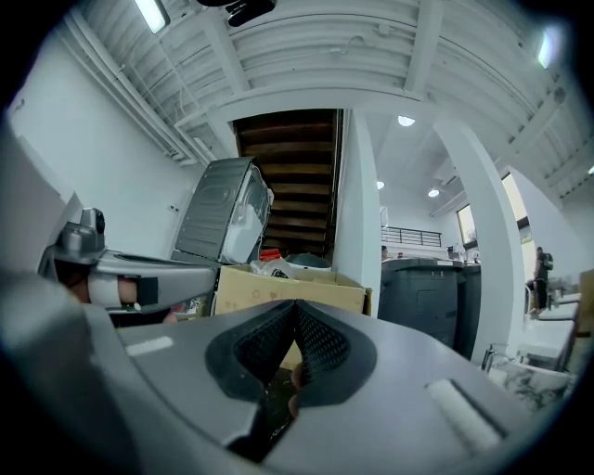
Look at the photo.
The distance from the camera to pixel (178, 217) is 2.06 m.
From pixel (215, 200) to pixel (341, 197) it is 1.53 m.
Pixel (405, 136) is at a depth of 2.90 m.
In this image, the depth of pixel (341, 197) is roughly 1.85 m.
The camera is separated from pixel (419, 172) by 3.78 m.
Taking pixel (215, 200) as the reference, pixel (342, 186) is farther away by 0.87 m.
